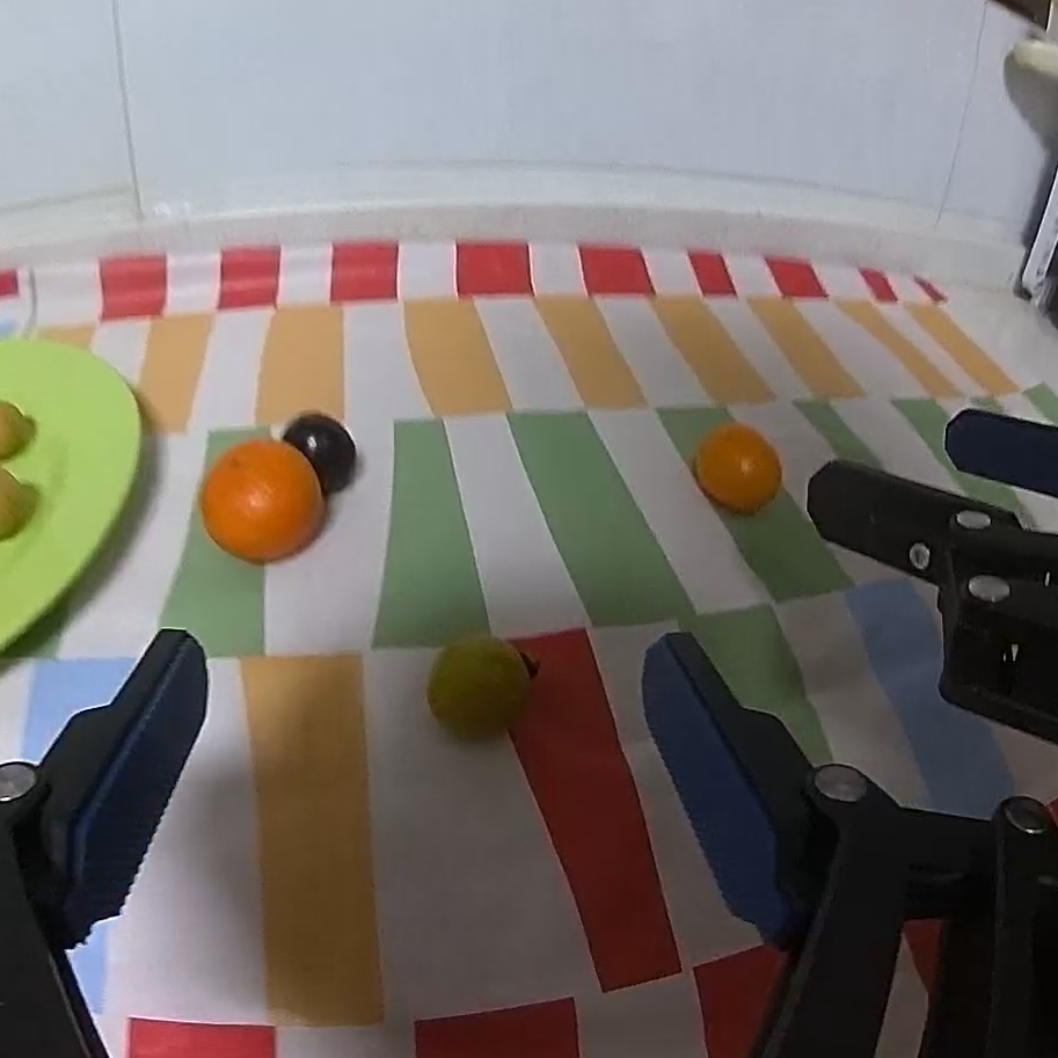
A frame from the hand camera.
Compared with the green plate at (61, 409), the yellow-green fruit at (479, 688) is, in distance from the camera, closer.
In the image, the green plate at (61, 409) is, relative to the dark plum, on the left.
Since the yellow-green fruit at (479, 688) won't move, the green plate at (61, 409) must go to the right in the image to meet it.
